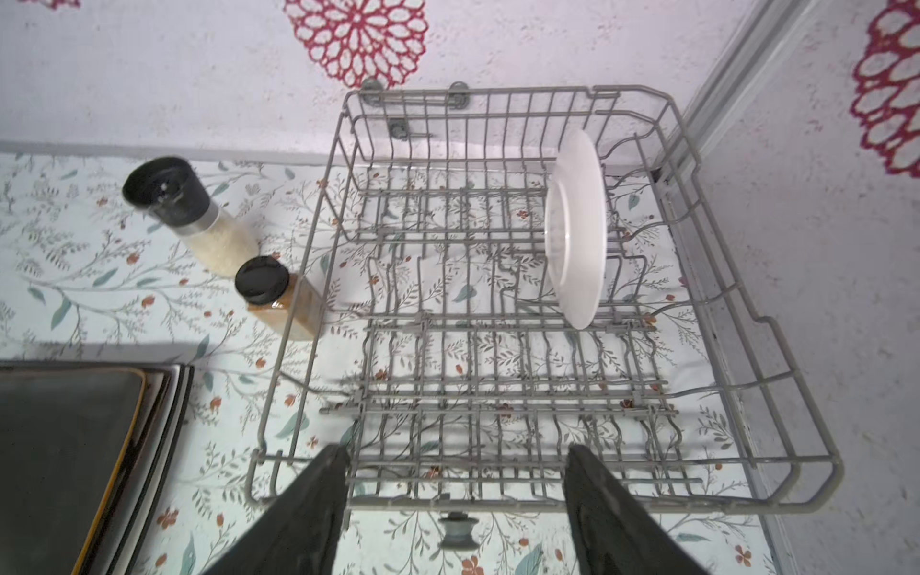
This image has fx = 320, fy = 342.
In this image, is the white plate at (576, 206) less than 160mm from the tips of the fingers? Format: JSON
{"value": false}

